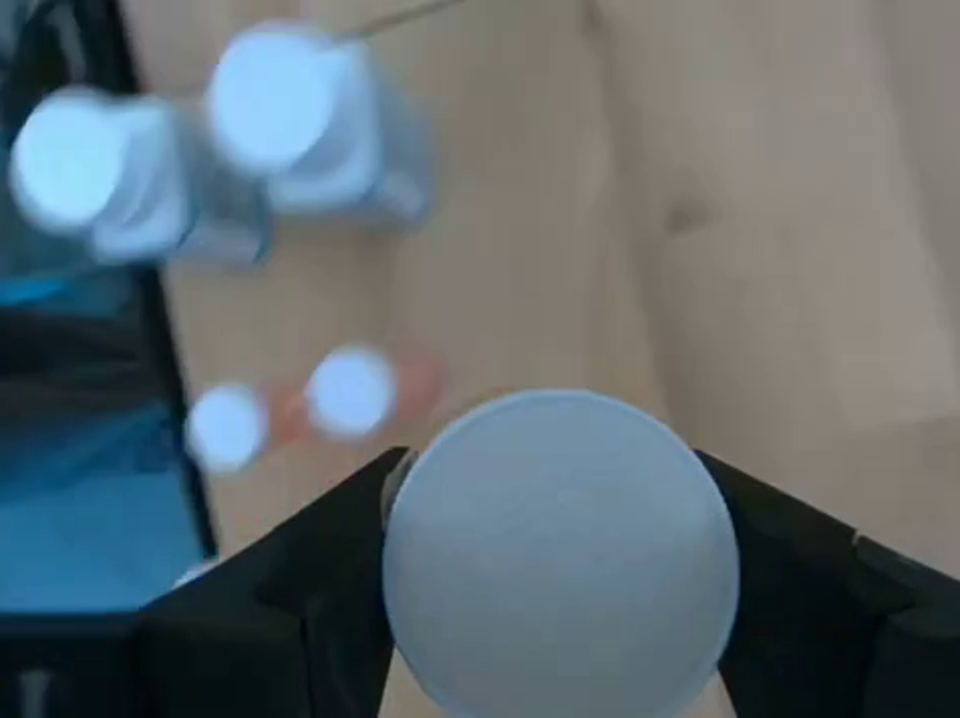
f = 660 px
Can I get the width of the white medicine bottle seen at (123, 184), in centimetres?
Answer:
5.6 centimetres.
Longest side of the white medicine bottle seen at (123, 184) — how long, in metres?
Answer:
0.083 metres.
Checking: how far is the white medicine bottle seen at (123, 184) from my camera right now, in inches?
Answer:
7.7 inches.
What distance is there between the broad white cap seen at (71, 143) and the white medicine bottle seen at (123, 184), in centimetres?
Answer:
1.9 centimetres.
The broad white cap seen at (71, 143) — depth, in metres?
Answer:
0.193 metres.
